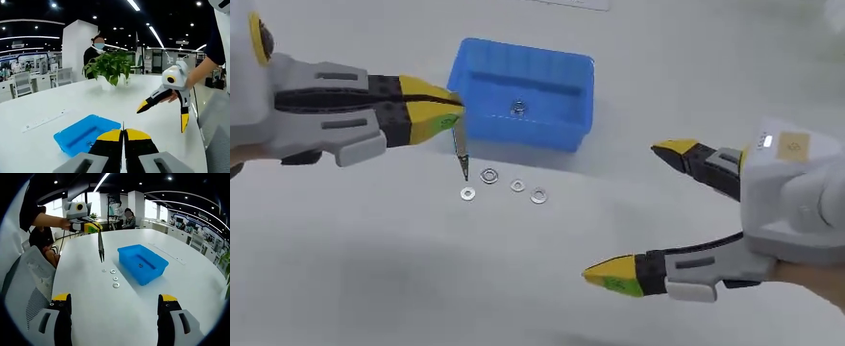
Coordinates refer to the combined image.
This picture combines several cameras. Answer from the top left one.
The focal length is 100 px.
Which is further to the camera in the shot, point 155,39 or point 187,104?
point 155,39

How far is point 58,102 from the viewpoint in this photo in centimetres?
55.3

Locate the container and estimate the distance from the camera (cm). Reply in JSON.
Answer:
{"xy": [81, 136], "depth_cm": 27.9}

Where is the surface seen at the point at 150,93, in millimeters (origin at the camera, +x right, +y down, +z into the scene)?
(266, 51, 724)

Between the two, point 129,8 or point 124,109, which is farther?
point 129,8

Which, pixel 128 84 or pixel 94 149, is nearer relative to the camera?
pixel 94 149

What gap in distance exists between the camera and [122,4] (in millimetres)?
2341

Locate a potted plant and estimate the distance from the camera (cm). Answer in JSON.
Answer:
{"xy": [111, 68], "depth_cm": 70.0}

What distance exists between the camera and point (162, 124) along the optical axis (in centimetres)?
33.1

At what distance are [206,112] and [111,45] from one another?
220.86 inches

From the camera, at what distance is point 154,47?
5366 mm

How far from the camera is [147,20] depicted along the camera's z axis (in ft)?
10.393

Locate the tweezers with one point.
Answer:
[123, 129]

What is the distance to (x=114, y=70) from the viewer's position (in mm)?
702

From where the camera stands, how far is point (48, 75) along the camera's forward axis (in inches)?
85.98

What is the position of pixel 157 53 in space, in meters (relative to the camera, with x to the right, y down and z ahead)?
(2.402, -1.901, 5.133)

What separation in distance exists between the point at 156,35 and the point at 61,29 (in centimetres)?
457.9

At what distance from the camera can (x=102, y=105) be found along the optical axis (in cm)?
53.3

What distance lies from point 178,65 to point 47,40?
6.046m

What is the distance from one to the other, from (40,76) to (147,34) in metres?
5.062
